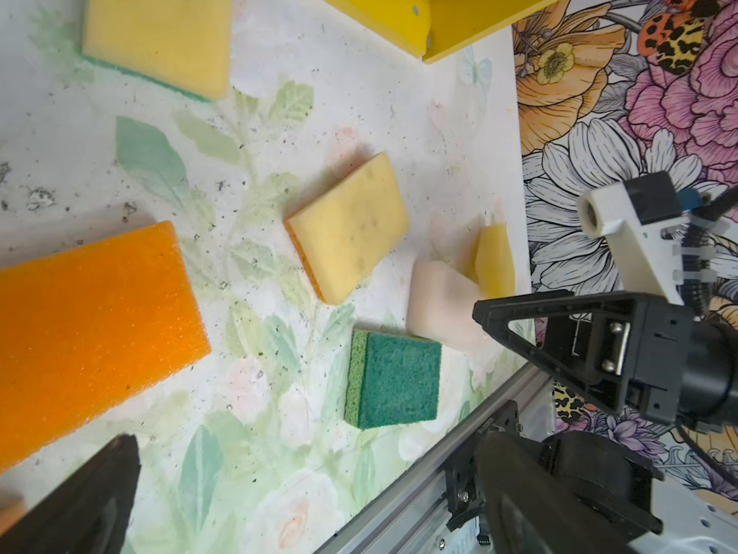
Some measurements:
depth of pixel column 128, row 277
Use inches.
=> It's roughly 5.7 inches from the lens.
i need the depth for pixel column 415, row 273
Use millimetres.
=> That's 369 millimetres.
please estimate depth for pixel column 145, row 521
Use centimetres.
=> Pixel column 145, row 521 sits about 17.1 centimetres away.
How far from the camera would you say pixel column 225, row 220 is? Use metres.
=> The depth is 0.205 metres.
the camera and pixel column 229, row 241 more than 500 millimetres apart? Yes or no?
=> no
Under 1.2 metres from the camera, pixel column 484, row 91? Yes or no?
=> yes
